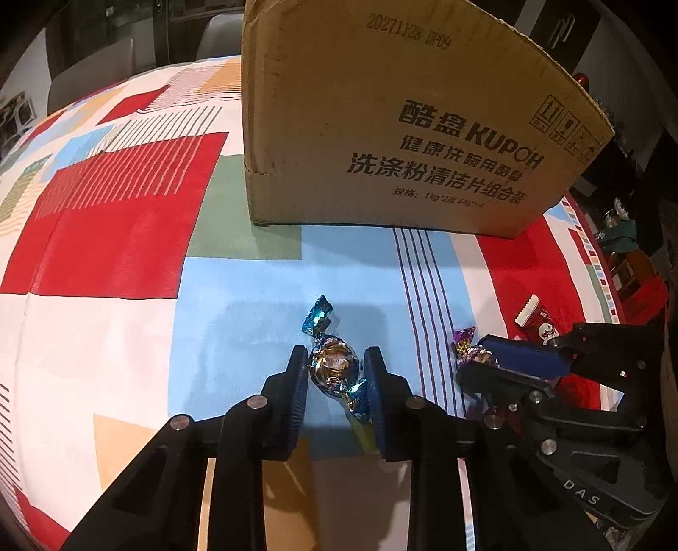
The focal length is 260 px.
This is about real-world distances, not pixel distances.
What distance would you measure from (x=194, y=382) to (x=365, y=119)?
0.486 ft

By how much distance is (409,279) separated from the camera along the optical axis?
0.162 metres

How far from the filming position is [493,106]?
0.083 meters

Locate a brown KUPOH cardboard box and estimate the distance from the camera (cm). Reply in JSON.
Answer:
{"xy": [403, 127], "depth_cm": 10.0}

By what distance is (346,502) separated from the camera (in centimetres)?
9.8

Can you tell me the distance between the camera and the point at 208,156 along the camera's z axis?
0.184m

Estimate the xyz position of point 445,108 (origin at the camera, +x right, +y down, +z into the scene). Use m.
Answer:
(0.049, -0.080, 0.089)

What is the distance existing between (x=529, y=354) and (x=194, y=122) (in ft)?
1.141

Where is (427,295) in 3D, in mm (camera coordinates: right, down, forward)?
(59, 4, 160)

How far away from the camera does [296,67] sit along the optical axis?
0.227 ft

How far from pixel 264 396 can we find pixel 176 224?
0.442 feet

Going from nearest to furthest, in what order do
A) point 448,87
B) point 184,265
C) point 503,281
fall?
point 448,87, point 184,265, point 503,281

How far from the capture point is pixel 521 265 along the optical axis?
0.194 meters

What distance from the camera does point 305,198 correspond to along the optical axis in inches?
5.55

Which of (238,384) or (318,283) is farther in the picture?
(318,283)

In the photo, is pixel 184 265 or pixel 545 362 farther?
pixel 184 265

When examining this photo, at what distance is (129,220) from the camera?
144 mm

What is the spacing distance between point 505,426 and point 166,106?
42.6 centimetres

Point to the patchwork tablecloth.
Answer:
[106, 254]
